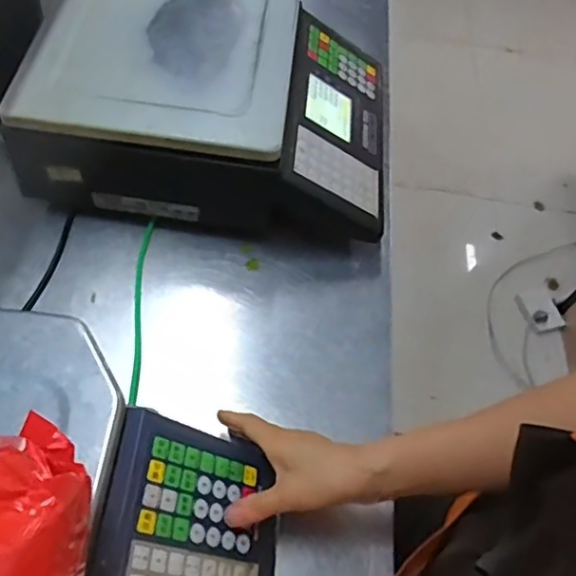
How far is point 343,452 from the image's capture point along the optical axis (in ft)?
1.561

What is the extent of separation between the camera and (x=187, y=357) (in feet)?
2.137

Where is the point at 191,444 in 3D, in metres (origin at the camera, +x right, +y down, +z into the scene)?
(-0.080, 0.129, 0.489)

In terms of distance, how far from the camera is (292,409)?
629 millimetres

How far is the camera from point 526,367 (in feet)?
5.466

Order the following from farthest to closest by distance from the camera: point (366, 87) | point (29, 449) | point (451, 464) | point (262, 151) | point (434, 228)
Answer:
point (434, 228) > point (366, 87) > point (262, 151) > point (451, 464) > point (29, 449)

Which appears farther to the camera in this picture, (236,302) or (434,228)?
(434,228)

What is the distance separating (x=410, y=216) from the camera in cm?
208.8

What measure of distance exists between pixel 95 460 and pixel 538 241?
191.4 cm

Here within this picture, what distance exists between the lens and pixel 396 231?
2148mm

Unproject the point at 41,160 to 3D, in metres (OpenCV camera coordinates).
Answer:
(-0.275, -0.142, 0.633)

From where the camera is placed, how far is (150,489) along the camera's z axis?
449 millimetres

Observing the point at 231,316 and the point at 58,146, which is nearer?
the point at 58,146

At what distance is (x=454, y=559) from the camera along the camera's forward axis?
443mm

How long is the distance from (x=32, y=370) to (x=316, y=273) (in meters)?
0.360

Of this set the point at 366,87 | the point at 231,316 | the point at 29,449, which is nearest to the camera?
the point at 29,449

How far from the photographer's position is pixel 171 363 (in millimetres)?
648

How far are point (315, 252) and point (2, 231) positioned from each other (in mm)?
385

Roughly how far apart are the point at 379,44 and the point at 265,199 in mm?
526

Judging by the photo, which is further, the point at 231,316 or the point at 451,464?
the point at 231,316

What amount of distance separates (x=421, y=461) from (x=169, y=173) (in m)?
0.389

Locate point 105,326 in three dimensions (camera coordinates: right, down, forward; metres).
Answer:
(-0.204, 0.043, 0.649)

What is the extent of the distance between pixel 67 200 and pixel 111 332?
0.177 m
